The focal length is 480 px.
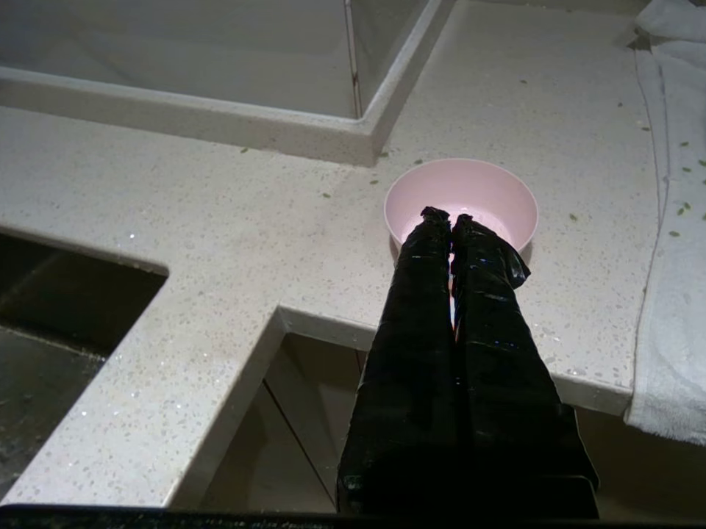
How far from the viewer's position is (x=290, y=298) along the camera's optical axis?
40.6cm

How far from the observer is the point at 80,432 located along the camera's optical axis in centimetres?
35.5

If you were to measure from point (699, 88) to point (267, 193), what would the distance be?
1.649 feet

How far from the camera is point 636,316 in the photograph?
359 millimetres

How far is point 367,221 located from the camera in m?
0.45

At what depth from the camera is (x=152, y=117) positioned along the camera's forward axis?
21.78 inches

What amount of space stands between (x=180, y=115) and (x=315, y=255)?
0.777ft

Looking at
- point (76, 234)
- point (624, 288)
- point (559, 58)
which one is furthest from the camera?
point (559, 58)

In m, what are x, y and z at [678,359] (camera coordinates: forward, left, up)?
(0.329, -0.236, -0.069)

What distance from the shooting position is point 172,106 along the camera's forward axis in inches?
20.91

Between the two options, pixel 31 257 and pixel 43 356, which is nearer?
pixel 31 257

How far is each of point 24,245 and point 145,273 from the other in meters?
0.15

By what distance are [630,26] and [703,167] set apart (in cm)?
31.1

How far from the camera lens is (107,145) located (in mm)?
562

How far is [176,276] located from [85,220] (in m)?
0.13

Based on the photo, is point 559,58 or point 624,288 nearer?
point 624,288

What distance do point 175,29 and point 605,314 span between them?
1.503 feet

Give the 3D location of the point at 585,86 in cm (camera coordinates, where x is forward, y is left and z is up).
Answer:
(56.2, -28.0, 21.5)

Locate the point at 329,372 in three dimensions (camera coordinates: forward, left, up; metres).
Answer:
(0.473, 0.021, -0.105)

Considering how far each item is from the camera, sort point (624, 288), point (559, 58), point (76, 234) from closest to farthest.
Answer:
point (624, 288) → point (76, 234) → point (559, 58)

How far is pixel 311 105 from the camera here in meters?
0.48

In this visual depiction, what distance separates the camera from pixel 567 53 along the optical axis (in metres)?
0.61

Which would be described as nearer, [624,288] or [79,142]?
[624,288]
